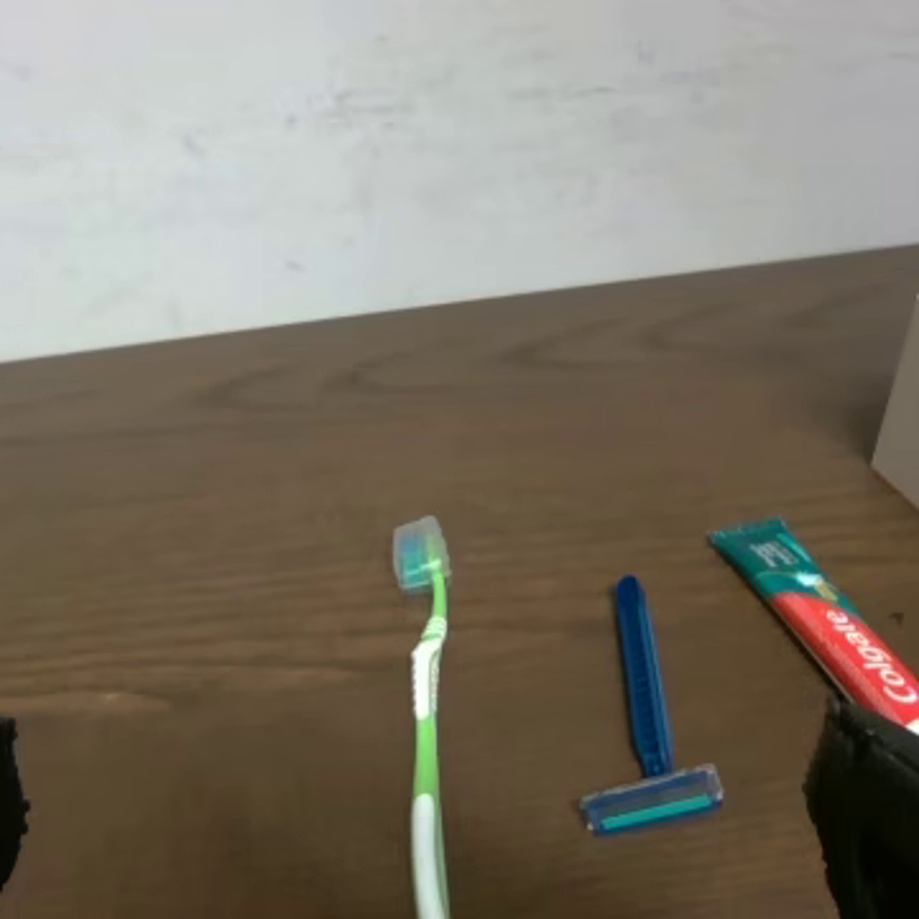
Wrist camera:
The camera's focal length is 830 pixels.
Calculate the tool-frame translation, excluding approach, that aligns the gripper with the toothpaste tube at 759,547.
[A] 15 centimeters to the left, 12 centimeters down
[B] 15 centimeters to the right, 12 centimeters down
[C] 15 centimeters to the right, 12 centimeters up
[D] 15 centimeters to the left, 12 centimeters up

B

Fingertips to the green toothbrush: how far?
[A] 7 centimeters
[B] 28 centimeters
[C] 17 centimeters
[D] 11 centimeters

B

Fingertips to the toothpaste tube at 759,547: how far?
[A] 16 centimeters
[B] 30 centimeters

B

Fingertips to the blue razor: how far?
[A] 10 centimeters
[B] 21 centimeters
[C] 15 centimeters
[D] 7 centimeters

B

